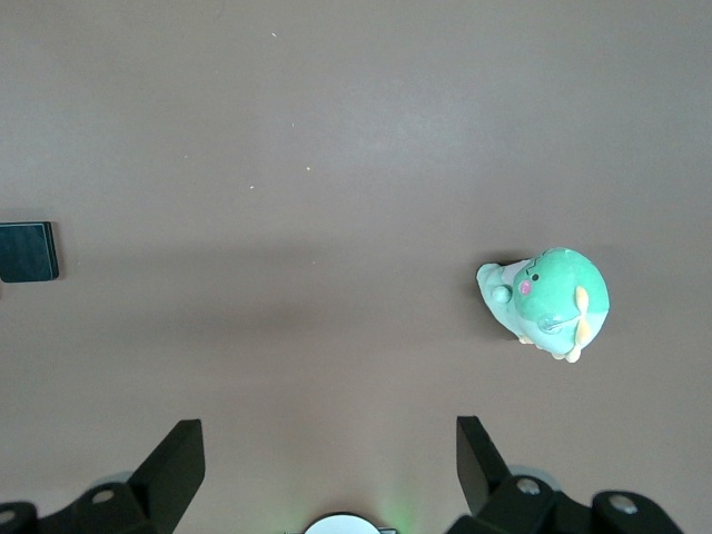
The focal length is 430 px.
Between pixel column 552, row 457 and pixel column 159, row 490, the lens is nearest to pixel column 159, row 490.
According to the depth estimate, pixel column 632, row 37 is 22.9 in from the camera.
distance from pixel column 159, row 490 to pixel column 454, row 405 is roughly 24.6 in
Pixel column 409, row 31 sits 22.4 in from the camera.
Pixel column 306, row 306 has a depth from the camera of 25.3 in.
